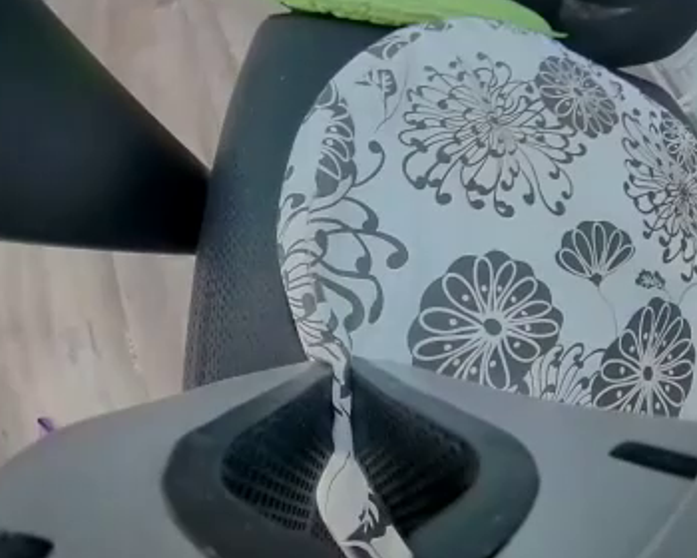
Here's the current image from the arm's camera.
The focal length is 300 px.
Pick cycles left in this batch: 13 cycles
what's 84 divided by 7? 84 divided by 7 is 12.
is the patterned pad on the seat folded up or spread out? It's spread out on the seat.
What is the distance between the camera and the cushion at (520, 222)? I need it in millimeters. The cushion at (520, 222) sits about 151mm away.
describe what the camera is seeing A pale cushion with a dark floral print sits on a black seat above a light wood-look floor, with a grey and black gripper at the bottom and something bright green at the top.
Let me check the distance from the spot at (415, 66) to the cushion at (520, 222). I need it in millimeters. About 109mm apart.
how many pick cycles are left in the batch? There are 13 cycles left.
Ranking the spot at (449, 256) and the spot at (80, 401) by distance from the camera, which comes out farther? Farther: the spot at (80, 401)
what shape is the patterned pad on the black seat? Round
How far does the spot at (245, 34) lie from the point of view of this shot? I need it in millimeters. Maybe 616mm.
